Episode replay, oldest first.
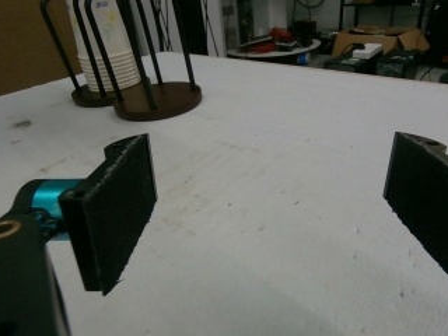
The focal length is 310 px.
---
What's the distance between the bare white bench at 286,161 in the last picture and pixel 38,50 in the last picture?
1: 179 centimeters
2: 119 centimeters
1
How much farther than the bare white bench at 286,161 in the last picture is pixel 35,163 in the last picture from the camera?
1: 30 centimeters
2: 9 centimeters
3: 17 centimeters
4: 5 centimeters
4
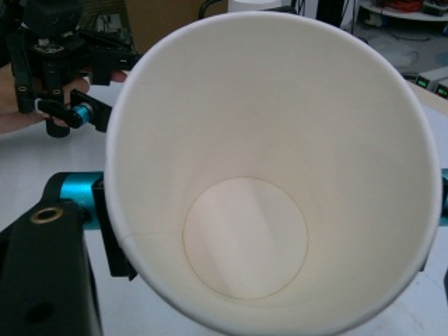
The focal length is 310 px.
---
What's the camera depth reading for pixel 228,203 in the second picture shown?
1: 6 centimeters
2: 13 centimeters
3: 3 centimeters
2
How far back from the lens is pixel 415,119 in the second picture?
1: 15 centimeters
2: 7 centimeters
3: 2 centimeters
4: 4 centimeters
2
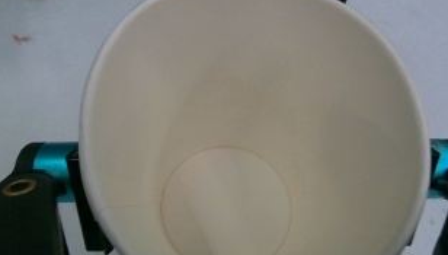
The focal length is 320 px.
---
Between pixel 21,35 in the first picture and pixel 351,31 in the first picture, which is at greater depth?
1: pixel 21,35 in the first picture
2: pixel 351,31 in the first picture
2
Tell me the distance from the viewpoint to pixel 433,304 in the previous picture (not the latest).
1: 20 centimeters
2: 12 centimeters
1
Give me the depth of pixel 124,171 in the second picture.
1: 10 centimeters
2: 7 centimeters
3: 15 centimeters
2
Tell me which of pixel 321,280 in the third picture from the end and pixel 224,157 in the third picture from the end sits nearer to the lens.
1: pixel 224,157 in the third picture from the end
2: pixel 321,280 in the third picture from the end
2
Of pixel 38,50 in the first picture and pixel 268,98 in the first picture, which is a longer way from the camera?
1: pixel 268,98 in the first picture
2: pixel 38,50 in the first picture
2
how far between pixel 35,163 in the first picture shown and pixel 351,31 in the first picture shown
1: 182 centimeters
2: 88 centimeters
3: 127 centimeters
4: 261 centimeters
4
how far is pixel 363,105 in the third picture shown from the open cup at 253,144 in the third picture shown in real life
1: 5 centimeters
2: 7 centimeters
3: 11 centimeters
1
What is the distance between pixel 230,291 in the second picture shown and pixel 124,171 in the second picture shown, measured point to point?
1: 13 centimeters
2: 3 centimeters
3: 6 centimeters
3
